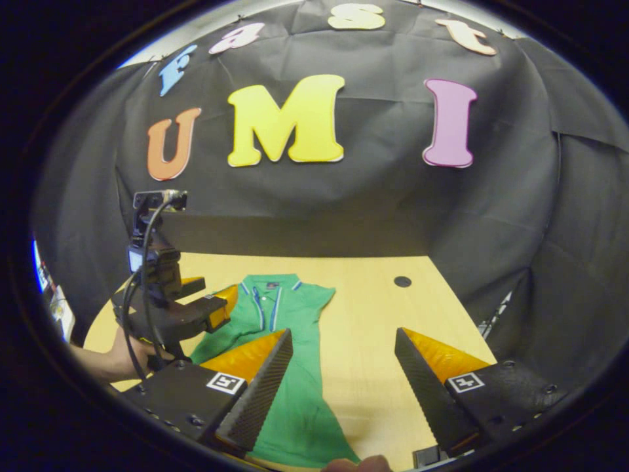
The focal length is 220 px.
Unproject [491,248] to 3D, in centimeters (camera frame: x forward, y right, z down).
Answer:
(50.2, 56.8, 4.3)

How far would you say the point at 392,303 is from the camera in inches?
18.70

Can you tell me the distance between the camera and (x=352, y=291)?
53.4 cm

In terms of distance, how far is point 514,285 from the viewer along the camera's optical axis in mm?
496

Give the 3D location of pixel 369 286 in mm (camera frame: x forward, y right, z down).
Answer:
(546, 150, 159)

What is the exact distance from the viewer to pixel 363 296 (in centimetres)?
51.1

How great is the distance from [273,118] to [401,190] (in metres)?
0.433

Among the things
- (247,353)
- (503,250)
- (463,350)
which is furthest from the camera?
(503,250)

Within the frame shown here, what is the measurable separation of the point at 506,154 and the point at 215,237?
102.2cm

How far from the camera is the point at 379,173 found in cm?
51.5

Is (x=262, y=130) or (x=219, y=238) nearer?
(x=262, y=130)

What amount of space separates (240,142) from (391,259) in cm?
65.1

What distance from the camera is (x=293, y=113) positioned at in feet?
1.601

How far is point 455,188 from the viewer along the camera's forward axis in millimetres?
492

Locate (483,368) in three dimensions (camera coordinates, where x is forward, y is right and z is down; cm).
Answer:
(5.2, 7.4, 7.0)

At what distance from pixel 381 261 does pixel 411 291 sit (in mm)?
176

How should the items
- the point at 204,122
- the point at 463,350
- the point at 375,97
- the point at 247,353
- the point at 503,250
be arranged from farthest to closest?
the point at 204,122, the point at 503,250, the point at 375,97, the point at 463,350, the point at 247,353

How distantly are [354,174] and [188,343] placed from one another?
0.630 meters

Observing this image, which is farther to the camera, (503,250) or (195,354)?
(503,250)

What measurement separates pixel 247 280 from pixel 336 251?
0.302 metres

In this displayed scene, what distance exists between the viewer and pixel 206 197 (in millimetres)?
635

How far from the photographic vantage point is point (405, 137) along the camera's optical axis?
45.3 centimetres
